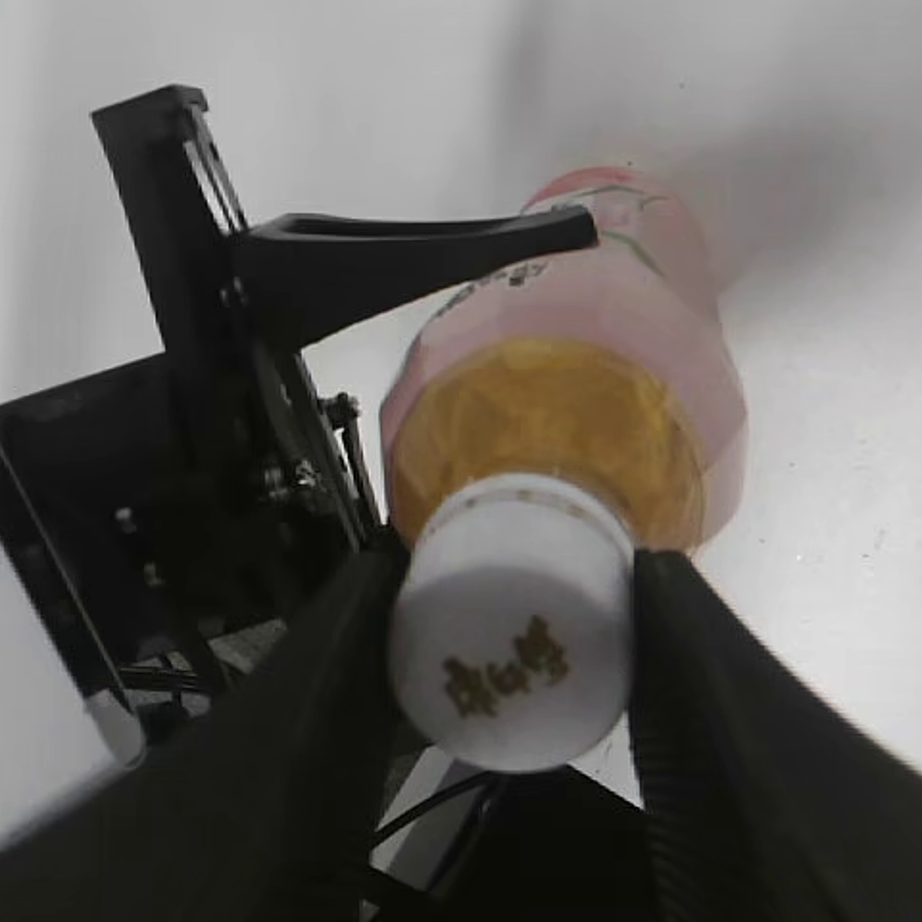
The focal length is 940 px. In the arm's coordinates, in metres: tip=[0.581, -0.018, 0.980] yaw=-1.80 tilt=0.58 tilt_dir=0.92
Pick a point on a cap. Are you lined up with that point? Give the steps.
Cap: at (513, 621)
Where the gripper would land: (516, 623)
Gap right in the image ~ 0.006 m
Gap up in the image ~ 0.005 m
Image right, in the arm's axes = (cos(yaw), sin(yaw)) = (cos(-1.80), sin(-1.80)) = (-0.227, -0.974)
Image up, in the arm's axes = (-sin(yaw), cos(yaw)) = (0.974, -0.227)
Move = gap right * image right + gap up * image up = 0.006 * (-0.227, -0.974) + 0.005 * (0.974, -0.227) = (0.004, -0.007) m
Goal = tip + move = (0.581, -0.018) + (0.004, -0.007) = (0.585, -0.025) m
Distance to move = sqrt(0.004**2 + (-0.007)**2) = 0.008 m
Lined up (within 0.02 m)? 0.008 < 0.02, so yes
